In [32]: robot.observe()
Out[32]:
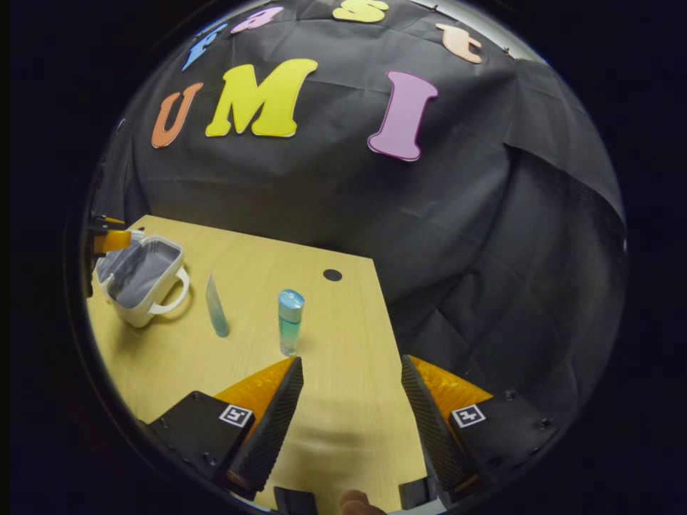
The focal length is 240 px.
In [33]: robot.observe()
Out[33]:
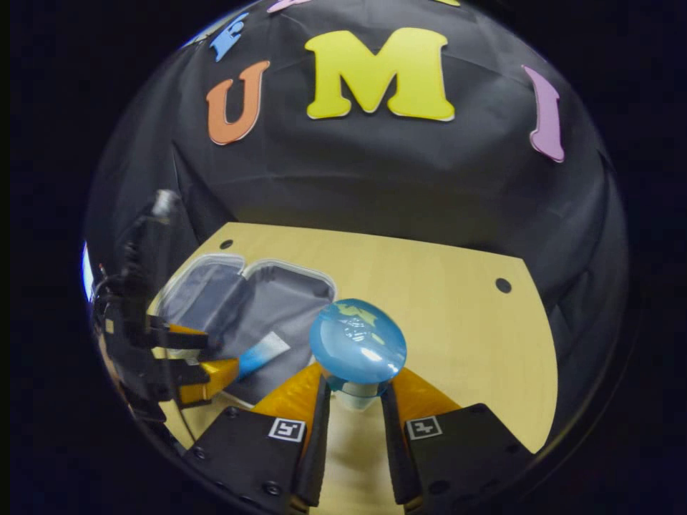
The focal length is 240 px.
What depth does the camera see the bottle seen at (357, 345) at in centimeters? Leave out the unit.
7.8
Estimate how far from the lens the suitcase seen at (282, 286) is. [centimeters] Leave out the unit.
47.6
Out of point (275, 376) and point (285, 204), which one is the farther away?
point (285, 204)
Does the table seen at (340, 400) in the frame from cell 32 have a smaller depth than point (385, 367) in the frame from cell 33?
No.
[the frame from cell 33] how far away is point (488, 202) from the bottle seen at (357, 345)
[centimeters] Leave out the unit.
59.8
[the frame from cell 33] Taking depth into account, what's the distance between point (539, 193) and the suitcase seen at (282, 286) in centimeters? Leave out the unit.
68.9
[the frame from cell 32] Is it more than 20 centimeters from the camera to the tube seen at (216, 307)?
Yes.
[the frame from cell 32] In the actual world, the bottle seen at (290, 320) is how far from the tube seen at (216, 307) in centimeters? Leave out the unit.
13.6
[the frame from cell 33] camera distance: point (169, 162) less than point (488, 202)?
No.
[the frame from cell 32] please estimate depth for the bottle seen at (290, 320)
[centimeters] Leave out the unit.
30.7
